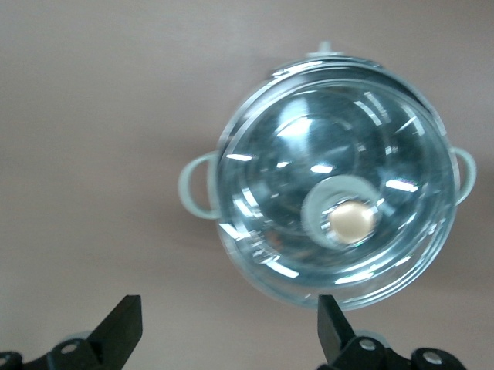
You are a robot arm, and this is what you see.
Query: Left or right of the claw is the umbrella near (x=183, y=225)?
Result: I don't see any umbrella in this image.
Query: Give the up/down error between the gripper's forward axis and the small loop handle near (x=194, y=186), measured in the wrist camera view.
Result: 41 millimeters up
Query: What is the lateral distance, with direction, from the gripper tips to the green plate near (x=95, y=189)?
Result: I don't see the green plate anywhere in the frame.
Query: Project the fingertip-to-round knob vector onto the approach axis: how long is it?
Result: about 81 millimeters
